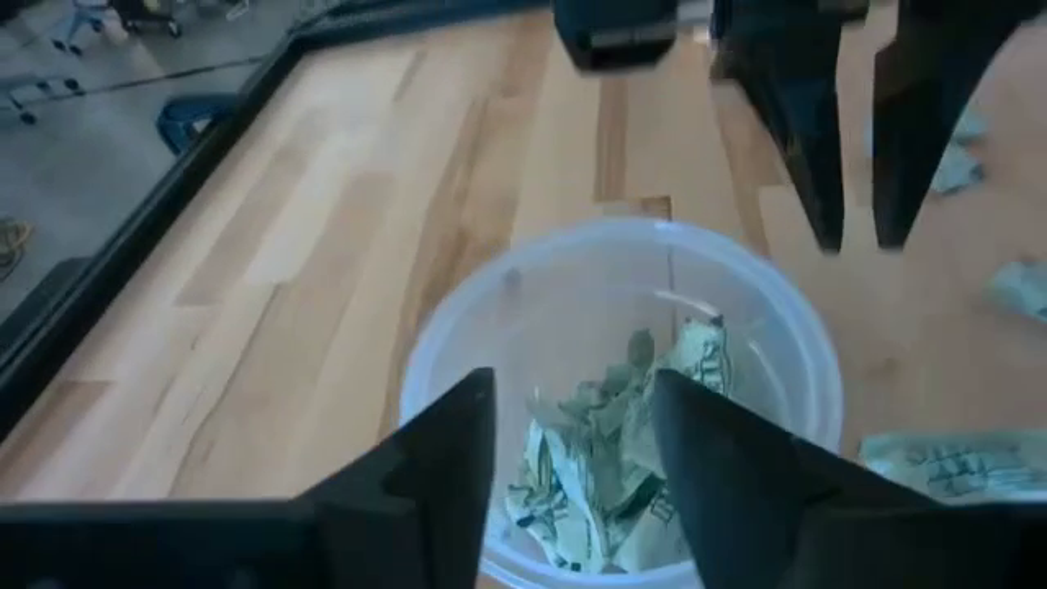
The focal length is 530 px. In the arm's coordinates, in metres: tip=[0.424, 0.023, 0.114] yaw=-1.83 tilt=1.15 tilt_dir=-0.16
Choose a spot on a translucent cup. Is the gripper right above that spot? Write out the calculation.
Translucent cup: pixel (622, 393)
Spot straight below the gripper: (606, 504)
Gap right in the image ≈ 0.008 m
Gap up in the image ≈ 0.032 m
Image right, in the arm's axes = (cos(yaw), sin(yaw)) = (cos(-1.83), sin(-1.83)) = (-0.256, -0.967)
Image up, in the arm's axes = (-sin(yaw), cos(yaw)) = (0.967, -0.256)
Move = gap right * image right + gap up * image up = 0.008 * (-0.256, -0.967) + 0.032 * (0.967, -0.256) = (0.029, -0.016) m
Target = tip + move = (0.424, 0.023) + (0.029, -0.016) = (0.453, 0.007) m
Distance to move = sqrt(0.029^2 + (-0.016)^2) = 0.033 m
Lined up (within 0.02 m)? 0.033 >= 0.02, so no
